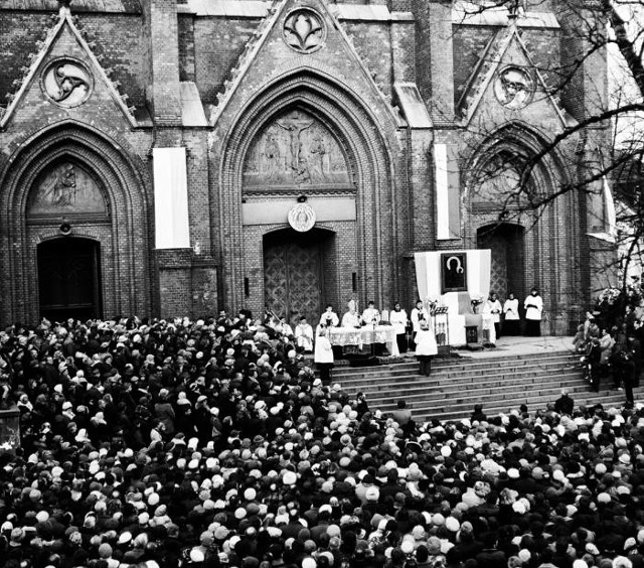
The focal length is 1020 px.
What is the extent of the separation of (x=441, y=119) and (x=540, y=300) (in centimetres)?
651

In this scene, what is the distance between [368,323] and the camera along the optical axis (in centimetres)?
2689

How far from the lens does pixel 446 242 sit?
3097cm

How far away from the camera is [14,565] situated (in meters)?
11.0

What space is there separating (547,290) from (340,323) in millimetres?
7079

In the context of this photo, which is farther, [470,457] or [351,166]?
[351,166]

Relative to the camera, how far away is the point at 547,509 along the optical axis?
1292cm

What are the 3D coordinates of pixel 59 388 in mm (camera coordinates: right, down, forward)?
(-4783, 1900, 18672)

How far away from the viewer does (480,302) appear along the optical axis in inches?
1132

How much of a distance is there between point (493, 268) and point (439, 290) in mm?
5531

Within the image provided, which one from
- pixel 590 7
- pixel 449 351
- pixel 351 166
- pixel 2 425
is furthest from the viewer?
pixel 351 166

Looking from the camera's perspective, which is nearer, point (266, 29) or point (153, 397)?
point (153, 397)

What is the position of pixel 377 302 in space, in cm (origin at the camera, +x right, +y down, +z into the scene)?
(171, 57, 3125)

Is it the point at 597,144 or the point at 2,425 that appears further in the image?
the point at 597,144

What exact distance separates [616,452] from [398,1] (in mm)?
19719

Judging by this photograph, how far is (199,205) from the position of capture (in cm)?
2905

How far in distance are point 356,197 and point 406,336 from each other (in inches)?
214

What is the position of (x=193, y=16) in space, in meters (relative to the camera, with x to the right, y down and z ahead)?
(-3.75, -7.80, 29.88)

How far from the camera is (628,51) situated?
1223 cm

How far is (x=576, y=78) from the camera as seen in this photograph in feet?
109

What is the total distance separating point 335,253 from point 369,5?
25.7 feet

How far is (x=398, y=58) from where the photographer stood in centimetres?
3167

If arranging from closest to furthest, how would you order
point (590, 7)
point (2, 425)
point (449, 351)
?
1. point (590, 7)
2. point (2, 425)
3. point (449, 351)
